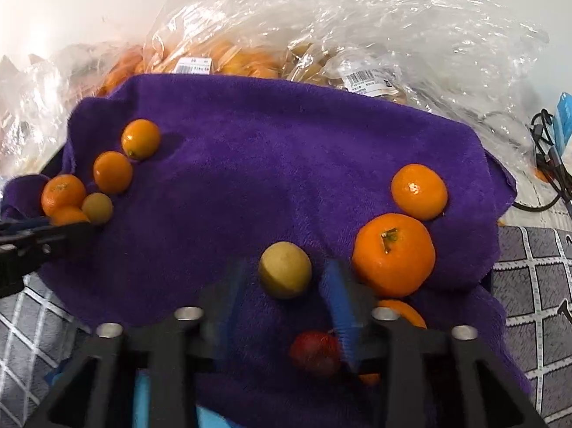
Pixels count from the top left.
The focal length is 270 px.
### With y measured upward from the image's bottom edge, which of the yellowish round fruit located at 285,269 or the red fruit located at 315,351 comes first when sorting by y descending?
The yellowish round fruit

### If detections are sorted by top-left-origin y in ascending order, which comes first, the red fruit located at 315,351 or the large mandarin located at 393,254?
The large mandarin

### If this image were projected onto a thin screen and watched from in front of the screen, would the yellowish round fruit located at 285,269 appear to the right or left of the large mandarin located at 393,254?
Left

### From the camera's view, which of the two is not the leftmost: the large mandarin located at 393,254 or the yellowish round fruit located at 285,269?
The large mandarin

